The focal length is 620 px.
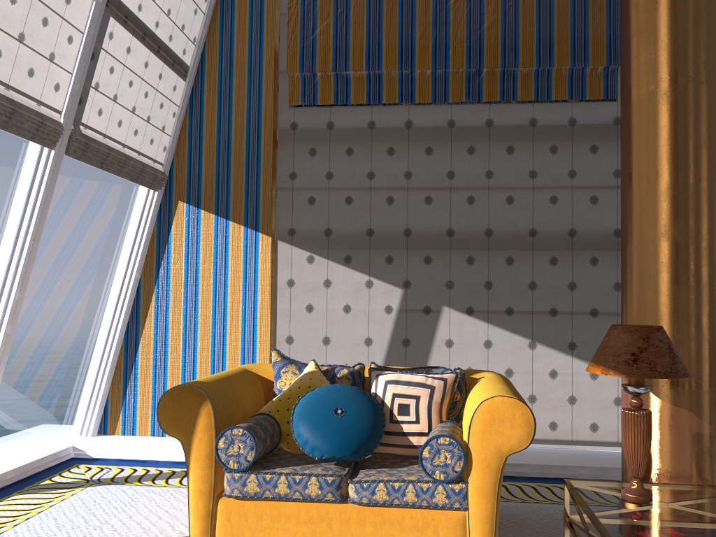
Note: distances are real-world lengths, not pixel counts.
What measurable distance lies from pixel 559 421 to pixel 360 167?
261 cm

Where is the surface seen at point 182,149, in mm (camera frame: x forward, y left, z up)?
(5303, 1612, 1070)

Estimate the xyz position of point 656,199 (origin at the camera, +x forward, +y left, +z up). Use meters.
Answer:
(3.21, -1.47, 0.39)

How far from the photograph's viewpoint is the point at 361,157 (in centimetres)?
517

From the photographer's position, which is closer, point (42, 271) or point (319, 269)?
point (319, 269)

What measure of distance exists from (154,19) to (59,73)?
1.10m

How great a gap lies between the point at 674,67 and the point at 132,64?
138 inches

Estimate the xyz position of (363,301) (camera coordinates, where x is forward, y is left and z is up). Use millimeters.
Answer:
(5116, 61, -220)

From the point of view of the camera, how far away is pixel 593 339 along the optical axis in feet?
16.1

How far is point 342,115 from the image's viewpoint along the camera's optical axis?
17.1ft

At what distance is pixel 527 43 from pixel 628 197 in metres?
2.12

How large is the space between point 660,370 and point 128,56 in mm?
3891

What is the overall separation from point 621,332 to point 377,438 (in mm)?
1257

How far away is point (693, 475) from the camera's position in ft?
10.1

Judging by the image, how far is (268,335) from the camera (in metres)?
5.15

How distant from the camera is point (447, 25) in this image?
4.99 metres

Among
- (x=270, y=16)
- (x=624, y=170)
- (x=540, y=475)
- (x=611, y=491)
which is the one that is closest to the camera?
(x=624, y=170)

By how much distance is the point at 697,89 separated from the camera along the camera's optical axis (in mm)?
3174

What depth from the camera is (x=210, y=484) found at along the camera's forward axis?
3.02m

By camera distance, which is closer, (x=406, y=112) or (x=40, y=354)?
(x=406, y=112)

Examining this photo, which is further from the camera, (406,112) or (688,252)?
(406,112)

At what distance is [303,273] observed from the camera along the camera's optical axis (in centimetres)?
518

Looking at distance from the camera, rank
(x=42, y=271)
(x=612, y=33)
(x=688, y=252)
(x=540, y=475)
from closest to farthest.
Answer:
(x=688, y=252)
(x=540, y=475)
(x=612, y=33)
(x=42, y=271)
